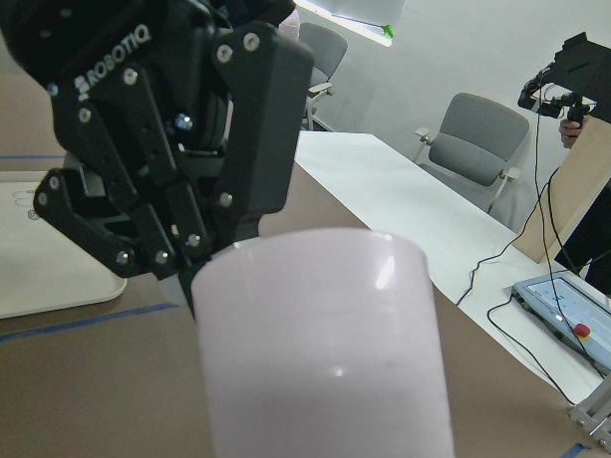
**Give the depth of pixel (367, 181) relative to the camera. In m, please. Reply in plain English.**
I'd estimate 1.407 m.

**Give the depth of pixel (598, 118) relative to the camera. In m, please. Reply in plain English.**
I'd estimate 1.122 m.

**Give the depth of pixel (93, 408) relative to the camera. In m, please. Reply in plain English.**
I'd estimate 0.450 m.

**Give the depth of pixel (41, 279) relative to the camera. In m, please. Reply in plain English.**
I'd estimate 0.569 m.

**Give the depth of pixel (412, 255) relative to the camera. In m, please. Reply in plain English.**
I'd estimate 0.142 m.

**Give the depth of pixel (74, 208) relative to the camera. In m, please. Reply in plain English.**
I'd estimate 0.202 m.

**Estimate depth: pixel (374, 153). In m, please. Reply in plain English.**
1.636 m or so.

